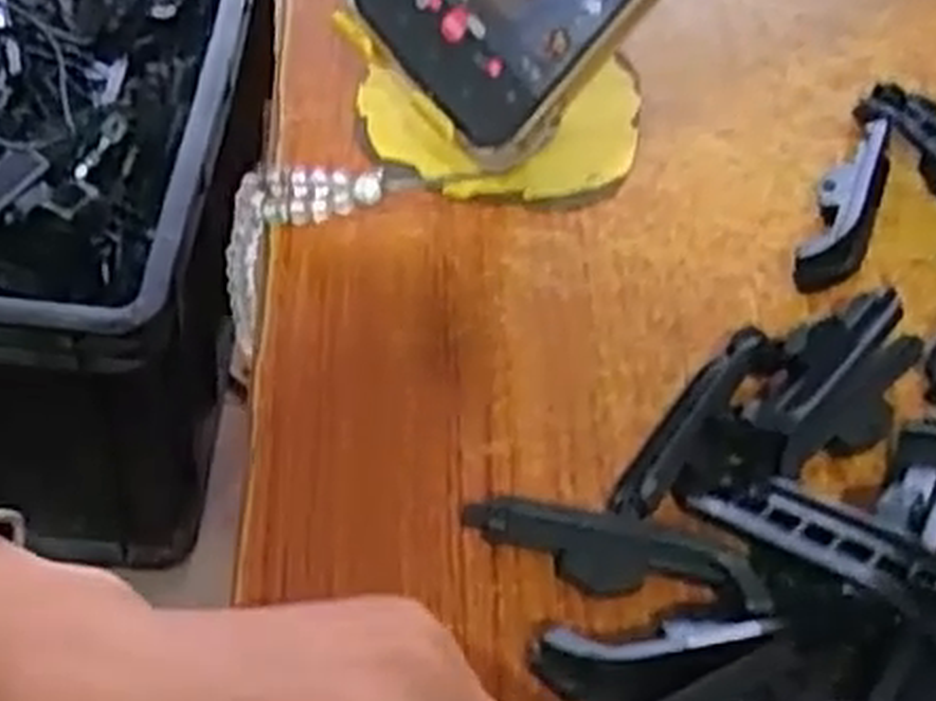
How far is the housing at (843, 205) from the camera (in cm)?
38.3
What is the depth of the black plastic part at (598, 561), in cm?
30.6
